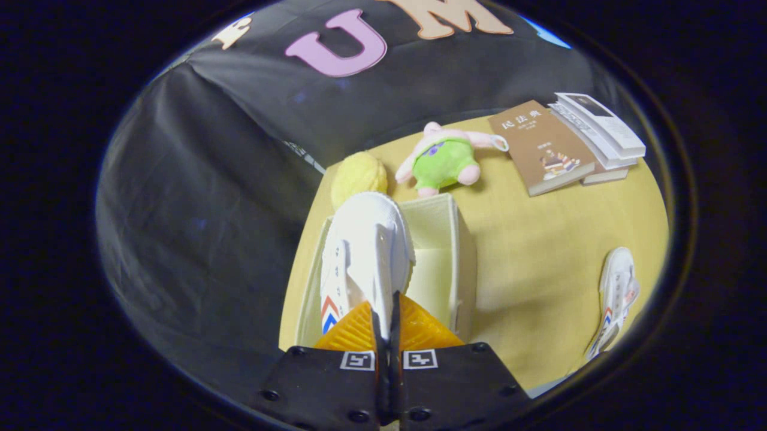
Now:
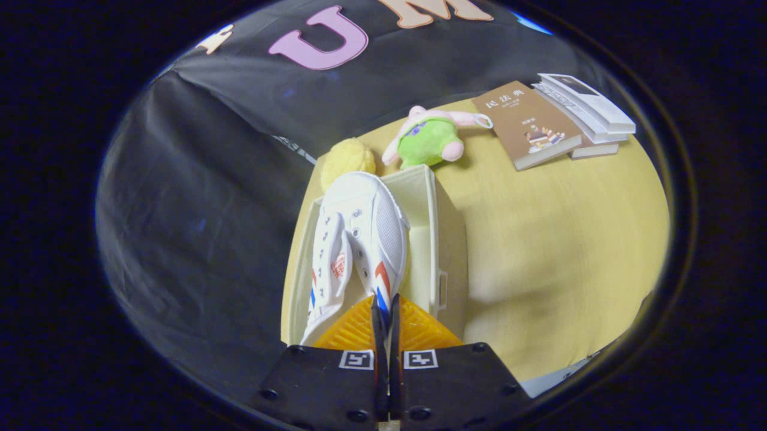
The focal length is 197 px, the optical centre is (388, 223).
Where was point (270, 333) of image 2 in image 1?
[269, 338]
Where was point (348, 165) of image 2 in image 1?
[361, 181]
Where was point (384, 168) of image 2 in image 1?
[396, 186]
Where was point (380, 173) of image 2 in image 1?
[393, 193]
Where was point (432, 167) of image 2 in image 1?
[448, 191]
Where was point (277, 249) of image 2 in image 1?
[279, 257]
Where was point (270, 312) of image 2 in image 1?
[268, 319]
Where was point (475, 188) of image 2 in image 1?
[487, 212]
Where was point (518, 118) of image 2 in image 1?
[534, 142]
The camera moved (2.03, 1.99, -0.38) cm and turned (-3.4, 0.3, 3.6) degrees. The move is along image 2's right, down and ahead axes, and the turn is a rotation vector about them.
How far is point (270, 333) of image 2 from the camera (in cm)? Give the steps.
In image 1: (269, 338)
Lens distortion: too large to triangulate
Depth by eye: about 55.0 cm
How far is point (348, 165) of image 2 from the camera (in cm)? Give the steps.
In image 1: (361, 181)
Lens distortion: too large to triangulate
Depth by eye: about 43.8 cm
